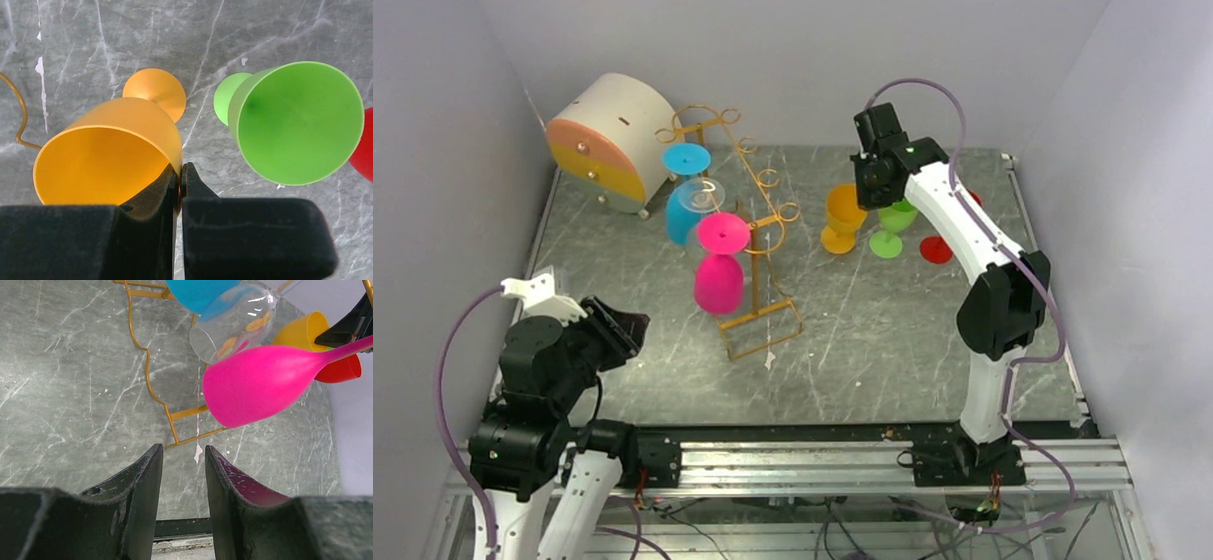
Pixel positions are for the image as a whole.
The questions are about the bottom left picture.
Judge whether point <148, 400> lies more than 21 in away from the camera. Yes or no?
=> no
What distance is point <57, 420> from the camera at?
=> about 13.2 in
Which object lies further away from the lens, point <28, 476> or point <44, 504>?
=> point <28, 476>
Which of the two, point <268, 380> or point <343, 367>, is further from the camera?
=> point <343, 367>
Please tell me the depth of point <26, 334> as seen from the camera.
=> about 13.2 in
How far off is point <57, 420> from point <343, 367>?
=> about 26.0 in
